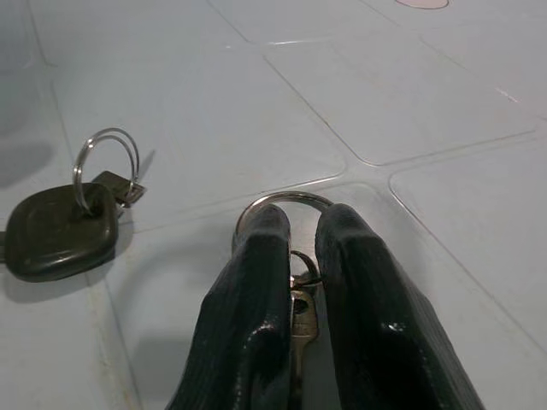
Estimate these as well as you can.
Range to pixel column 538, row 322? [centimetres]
10.4 centimetres
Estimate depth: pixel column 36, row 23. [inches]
7.9 inches
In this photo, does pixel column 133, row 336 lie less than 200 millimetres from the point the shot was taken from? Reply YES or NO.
YES
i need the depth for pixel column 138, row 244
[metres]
0.112 metres
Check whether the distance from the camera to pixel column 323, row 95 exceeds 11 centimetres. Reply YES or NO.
YES
